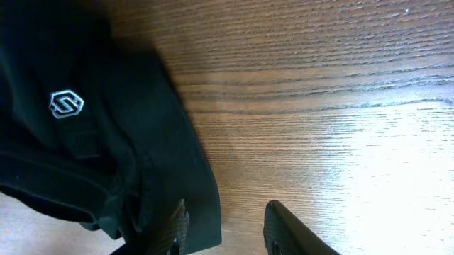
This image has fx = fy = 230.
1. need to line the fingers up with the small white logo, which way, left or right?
left
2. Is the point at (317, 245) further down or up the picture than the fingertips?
down
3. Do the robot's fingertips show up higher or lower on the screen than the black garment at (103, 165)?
lower
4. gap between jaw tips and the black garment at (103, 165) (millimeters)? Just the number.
102
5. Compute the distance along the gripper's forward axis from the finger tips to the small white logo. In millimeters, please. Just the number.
53
